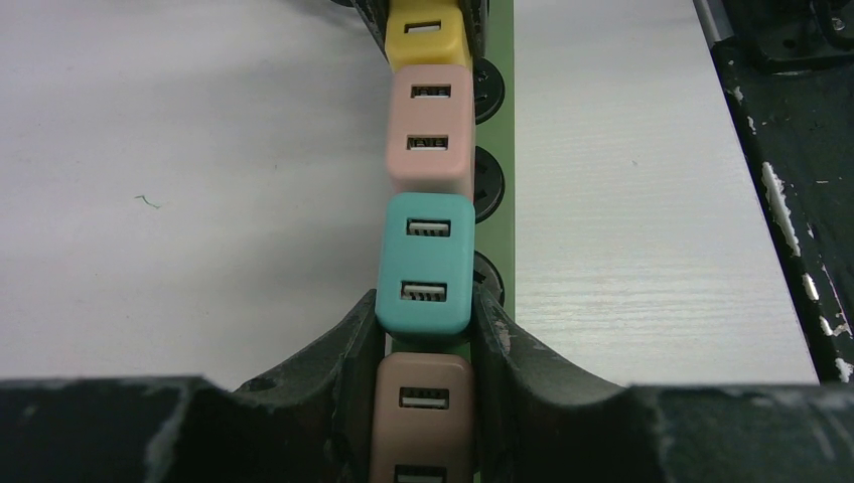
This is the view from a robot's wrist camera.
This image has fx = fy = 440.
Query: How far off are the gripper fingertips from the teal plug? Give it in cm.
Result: about 3.6 centimetres
